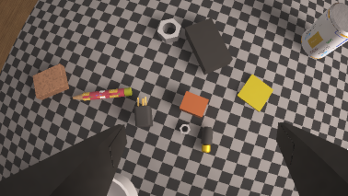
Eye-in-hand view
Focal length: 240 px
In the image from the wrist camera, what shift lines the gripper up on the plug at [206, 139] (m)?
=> 0.009 metres to the right and 0.126 metres down
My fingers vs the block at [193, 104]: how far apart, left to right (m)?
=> 0.011 metres to the left
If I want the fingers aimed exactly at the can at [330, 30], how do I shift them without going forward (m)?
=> 0.217 metres to the right and 0.053 metres up
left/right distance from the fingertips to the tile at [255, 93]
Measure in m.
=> 0.098 metres to the right
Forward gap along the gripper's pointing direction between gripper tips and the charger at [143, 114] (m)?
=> 0.221 metres
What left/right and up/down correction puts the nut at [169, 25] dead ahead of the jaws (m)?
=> 0.057 metres to the left and 0.053 metres up
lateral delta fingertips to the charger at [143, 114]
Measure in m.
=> 0.091 metres to the left
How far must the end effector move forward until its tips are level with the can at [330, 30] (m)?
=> 0.241 metres
